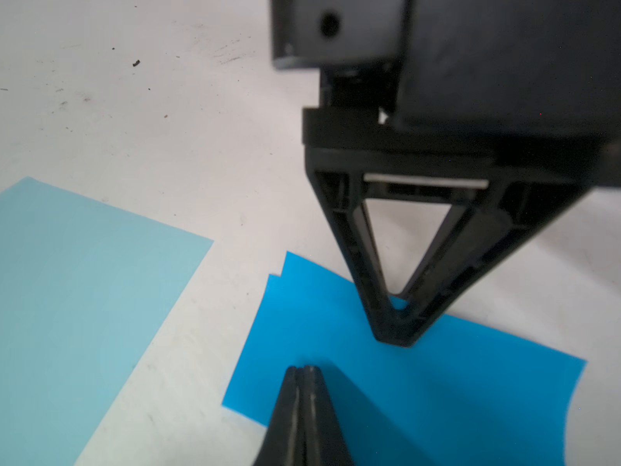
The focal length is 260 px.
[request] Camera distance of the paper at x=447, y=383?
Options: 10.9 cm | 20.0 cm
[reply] 10.9 cm
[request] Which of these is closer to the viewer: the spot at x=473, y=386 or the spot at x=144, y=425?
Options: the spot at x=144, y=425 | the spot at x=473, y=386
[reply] the spot at x=144, y=425
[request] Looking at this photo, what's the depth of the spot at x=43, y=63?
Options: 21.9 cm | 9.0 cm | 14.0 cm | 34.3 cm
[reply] 21.9 cm
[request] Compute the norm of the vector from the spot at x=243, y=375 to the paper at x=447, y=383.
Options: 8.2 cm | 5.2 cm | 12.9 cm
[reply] 8.2 cm
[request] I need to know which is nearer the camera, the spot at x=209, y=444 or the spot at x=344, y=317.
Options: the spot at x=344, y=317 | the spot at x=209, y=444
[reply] the spot at x=209, y=444
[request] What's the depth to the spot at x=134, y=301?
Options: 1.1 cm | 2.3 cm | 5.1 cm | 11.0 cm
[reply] 11.0 cm
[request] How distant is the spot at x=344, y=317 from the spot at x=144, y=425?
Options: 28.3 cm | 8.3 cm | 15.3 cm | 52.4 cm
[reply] 8.3 cm
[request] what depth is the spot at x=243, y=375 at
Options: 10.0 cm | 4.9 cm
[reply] 10.0 cm
